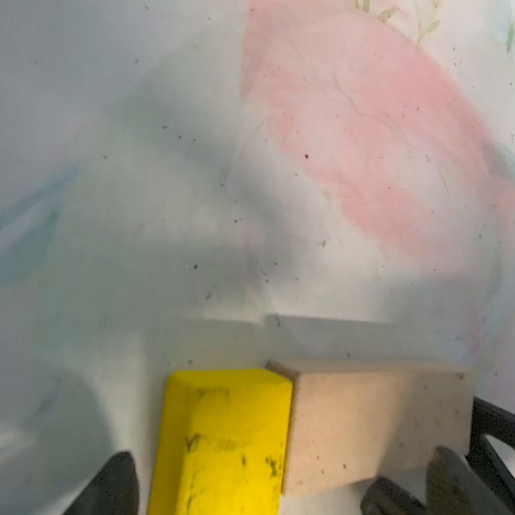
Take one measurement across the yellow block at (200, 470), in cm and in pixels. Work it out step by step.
Real size ~ 3.2 cm
Edges: (155, 465), (282, 481)
Apparent size = sqrt((282 - 155)**2 + (481 - 465)**2) = 128 px
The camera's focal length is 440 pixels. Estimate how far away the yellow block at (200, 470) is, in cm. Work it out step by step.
Depth = focal length * real size / apparent size = 440 * 3.2 / 128 = 11.0 cm
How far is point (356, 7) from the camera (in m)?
0.149
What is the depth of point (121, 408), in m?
0.100
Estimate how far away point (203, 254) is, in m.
0.113
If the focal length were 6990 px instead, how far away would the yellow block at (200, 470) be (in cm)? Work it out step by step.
Depth = focal length * real size / apparent size = 6990 * 3.2 / 128 = 174.8 cm
